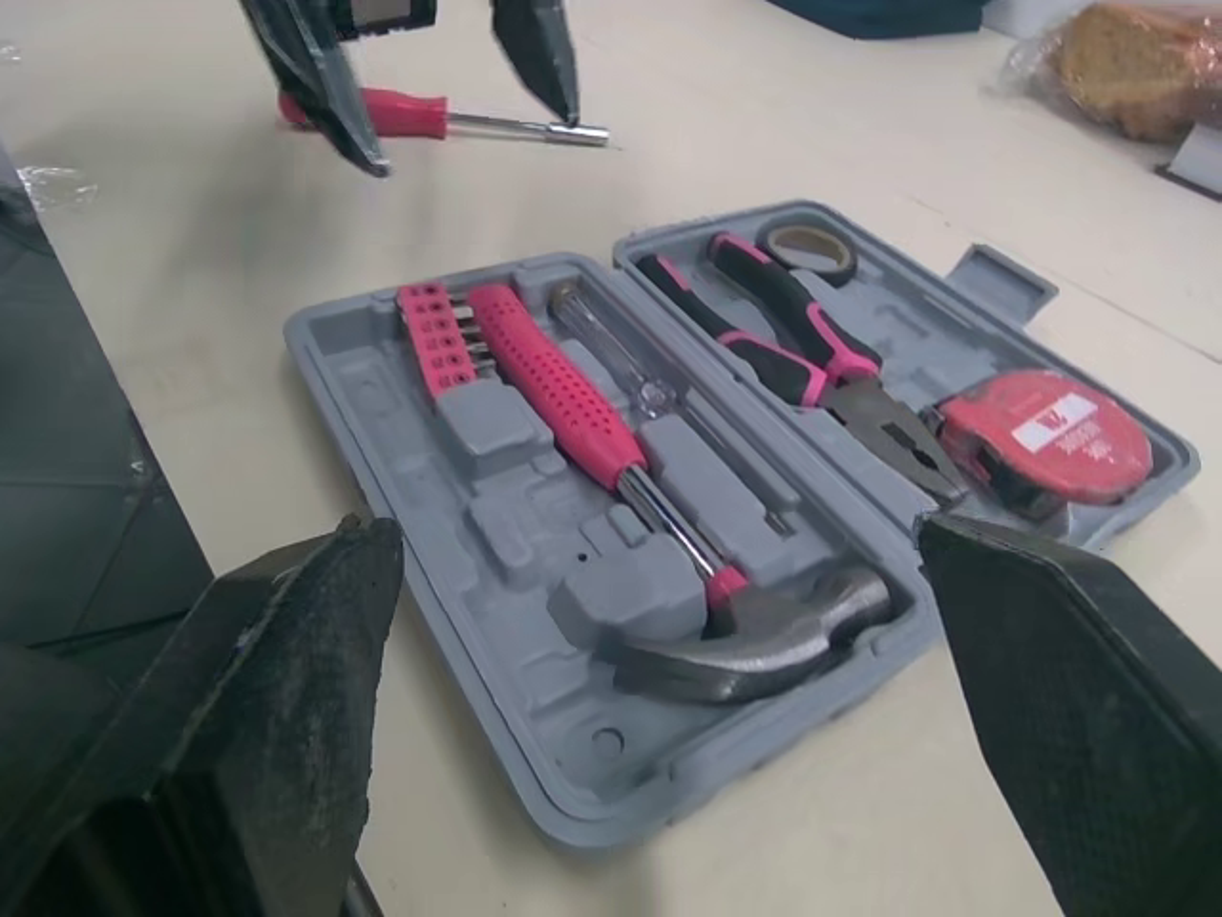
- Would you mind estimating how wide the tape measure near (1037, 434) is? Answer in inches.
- ~2.2 in
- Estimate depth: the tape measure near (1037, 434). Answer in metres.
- ~0.251 m
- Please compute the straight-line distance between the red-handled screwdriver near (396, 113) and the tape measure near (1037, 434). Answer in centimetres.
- ~34.5 cm
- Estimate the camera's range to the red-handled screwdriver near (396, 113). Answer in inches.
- ~15.8 in
